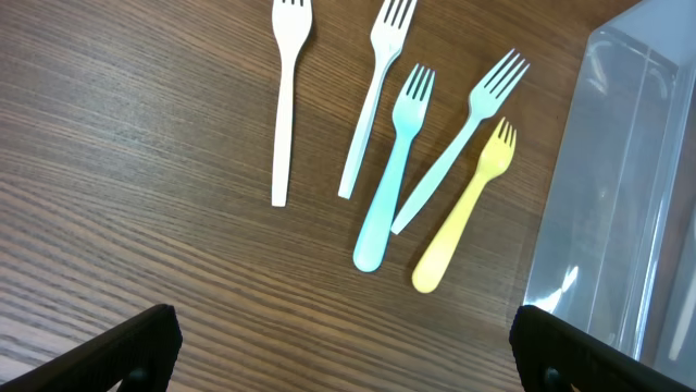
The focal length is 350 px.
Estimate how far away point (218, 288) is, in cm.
23.5
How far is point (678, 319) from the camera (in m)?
0.335
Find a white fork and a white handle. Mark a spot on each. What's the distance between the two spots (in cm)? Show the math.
White fork: at (290, 23), depth ≈ 24.6 cm
White handle: at (361, 136), depth ≈ 26.2 cm
Gap in the image plane ≈ 9.2 cm
Depth gap = 26.2 − 24.6 = 1.6 cm
Distance = √(gap in the image plane² + depth gap²) = √(9.2² + 1.6²) = 9.3 cm
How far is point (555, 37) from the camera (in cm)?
32.1
